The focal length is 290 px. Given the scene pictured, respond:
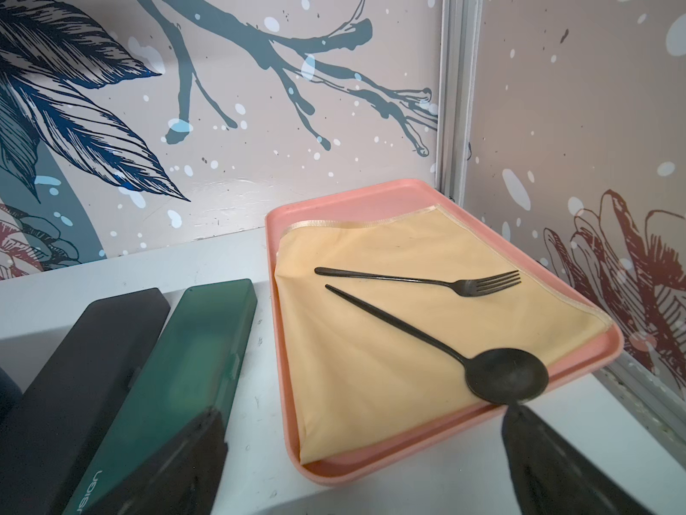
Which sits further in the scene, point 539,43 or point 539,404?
point 539,43

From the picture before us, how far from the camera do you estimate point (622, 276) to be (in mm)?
254

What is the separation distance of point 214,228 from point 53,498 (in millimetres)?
387

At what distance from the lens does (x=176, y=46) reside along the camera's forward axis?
15.46 inches

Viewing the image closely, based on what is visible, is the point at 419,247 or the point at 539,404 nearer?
the point at 539,404

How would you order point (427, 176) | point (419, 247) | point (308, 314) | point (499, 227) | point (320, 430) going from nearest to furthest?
point (320, 430) → point (308, 314) → point (419, 247) → point (499, 227) → point (427, 176)

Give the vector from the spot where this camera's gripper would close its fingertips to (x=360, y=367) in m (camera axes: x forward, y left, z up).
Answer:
(0.130, -0.007, -0.030)

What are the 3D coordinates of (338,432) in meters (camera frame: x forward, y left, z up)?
(0.185, 0.002, -0.103)

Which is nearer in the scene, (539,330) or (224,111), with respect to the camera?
(539,330)

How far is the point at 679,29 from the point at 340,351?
0.323 m

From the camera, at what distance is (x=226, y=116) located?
1.478 ft

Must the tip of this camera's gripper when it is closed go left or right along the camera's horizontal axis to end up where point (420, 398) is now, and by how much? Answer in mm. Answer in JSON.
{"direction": "right", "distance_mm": 49}

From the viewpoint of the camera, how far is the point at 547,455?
0.071m

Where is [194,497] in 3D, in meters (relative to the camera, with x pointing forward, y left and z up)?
(0.087, 0.043, -0.064)

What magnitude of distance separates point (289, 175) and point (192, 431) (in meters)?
0.460

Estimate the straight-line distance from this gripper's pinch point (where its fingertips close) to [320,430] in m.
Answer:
0.109

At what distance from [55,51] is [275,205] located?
31.3cm

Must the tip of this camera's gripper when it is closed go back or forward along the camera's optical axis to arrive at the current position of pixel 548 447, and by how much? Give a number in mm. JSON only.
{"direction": "back", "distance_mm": 24}

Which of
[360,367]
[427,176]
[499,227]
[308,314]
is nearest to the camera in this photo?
[360,367]

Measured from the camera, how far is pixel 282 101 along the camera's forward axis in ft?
1.473

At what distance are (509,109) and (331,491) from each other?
16.30 inches

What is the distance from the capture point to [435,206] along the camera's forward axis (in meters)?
0.421

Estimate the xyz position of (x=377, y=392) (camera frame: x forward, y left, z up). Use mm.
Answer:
(209, -25, -91)

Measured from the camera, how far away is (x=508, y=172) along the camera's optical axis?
37.7 centimetres

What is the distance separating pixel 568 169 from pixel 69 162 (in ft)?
2.136

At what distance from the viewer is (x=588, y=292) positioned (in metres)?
0.293

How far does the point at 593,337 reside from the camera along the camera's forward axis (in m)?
0.216
